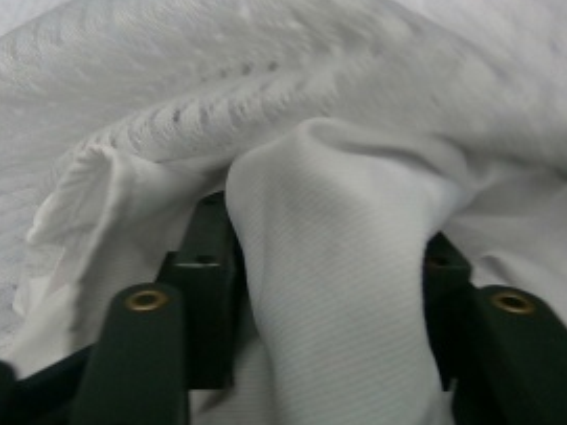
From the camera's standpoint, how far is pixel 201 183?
0.369ft

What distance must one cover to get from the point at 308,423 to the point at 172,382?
26 mm

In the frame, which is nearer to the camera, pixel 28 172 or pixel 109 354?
pixel 109 354

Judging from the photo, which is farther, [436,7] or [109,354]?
[436,7]

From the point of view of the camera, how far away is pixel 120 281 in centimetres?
12.3

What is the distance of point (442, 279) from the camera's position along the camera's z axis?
75 mm

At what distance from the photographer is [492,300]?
0.232 ft

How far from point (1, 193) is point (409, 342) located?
13.9cm

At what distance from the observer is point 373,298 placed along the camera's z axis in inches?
2.78

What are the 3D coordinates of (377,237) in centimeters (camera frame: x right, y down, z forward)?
(1.5, 0.4, 7.5)

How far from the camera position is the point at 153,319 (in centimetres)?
6.5

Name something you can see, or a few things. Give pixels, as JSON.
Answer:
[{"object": "white cloth", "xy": [337, 302]}]

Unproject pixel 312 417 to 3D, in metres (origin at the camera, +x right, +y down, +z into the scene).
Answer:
(0.004, 0.031, 0.069)

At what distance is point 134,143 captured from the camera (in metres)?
0.110

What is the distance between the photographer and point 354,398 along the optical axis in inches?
2.68

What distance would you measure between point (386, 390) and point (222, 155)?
0.064 m

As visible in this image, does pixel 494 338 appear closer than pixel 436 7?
Yes
